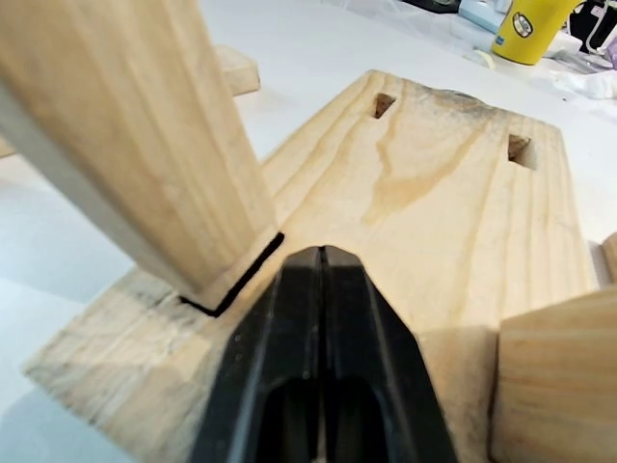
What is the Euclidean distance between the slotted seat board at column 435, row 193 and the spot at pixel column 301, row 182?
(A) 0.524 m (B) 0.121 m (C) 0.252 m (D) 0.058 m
(D) 0.058 m

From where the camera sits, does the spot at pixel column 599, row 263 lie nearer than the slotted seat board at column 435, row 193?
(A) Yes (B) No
(B) No

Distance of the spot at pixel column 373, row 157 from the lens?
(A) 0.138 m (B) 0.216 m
(A) 0.138 m

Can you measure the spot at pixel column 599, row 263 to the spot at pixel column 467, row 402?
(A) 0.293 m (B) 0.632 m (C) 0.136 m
(C) 0.136 m

